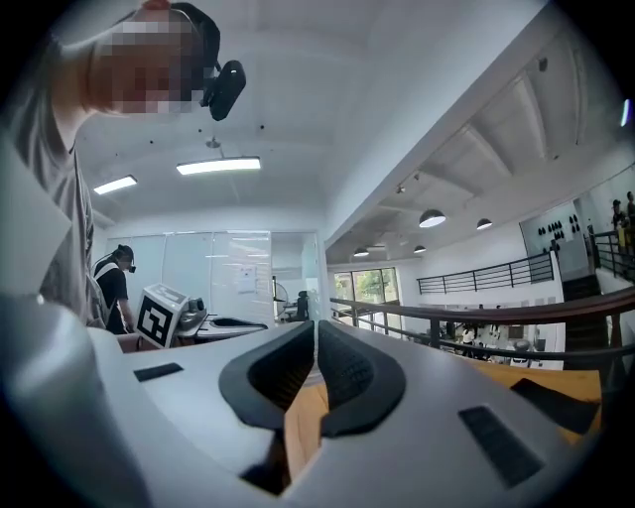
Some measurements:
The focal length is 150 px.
distance camera point (367, 240)
A rough figure will do. Write numbers in words. five hundred ninety-nine centimetres
Please give distance of point (268, 323) from point (424, 287). A rough figure will do. Write numbers in words. seven hundred seventy-four centimetres
How much farther from the camera is point (268, 323) than point (361, 137)? A rough figure will do. Write numbers in words. ninety-three centimetres
Estimate the camera's range to point (440, 138). A rough figure will do. Write numbers in words. seventy-five centimetres
Which is at a greater distance from the camera, point (374, 194) or point (424, 287)? point (424, 287)
So how far away from us is point (384, 236) in this picture? A rough figure will do. Write numbers in words. six hundred sixteen centimetres
Find the real distance, not the image one, between point (440, 138) and point (367, 240). A rough figure will do. Write numbers in words. five hundred thirty-seven centimetres
